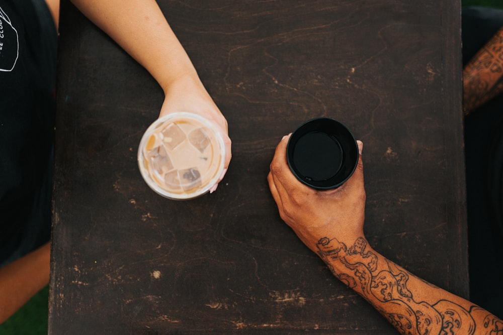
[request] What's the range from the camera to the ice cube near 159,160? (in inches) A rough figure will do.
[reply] 18 in
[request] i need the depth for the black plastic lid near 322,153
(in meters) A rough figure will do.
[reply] 0.48 m
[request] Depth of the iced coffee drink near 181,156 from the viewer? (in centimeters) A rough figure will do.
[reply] 45 cm
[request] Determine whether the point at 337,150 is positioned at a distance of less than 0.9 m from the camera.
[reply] yes
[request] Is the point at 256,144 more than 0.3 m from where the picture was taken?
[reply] yes
